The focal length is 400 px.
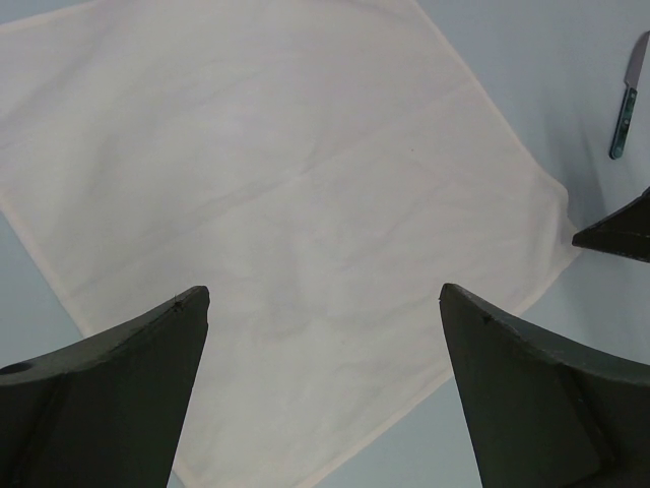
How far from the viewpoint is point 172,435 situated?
11.3 cm

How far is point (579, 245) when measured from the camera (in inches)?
17.30

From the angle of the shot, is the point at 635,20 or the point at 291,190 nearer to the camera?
the point at 291,190

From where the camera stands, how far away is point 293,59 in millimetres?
411

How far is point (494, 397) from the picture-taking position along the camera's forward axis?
4.06 inches

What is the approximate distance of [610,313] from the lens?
1.497 ft

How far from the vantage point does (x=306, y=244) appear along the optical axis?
1.235 ft

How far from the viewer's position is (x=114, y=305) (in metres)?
0.324

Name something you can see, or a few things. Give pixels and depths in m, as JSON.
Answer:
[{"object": "cloth", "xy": [285, 183], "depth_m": 0.383}, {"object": "knife", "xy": [626, 116], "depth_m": 0.521}]

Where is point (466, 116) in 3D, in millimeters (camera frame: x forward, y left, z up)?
(456, -160, 151)

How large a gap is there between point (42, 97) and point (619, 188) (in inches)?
25.17

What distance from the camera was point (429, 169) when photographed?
16.88 inches

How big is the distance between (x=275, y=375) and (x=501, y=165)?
0.339 m

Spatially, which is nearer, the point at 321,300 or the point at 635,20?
the point at 321,300

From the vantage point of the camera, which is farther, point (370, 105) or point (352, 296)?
point (370, 105)

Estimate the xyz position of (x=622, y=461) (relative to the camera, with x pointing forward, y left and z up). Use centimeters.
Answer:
(6.2, -4.6, -3.4)

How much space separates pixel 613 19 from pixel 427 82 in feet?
1.109

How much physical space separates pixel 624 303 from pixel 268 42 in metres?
0.500
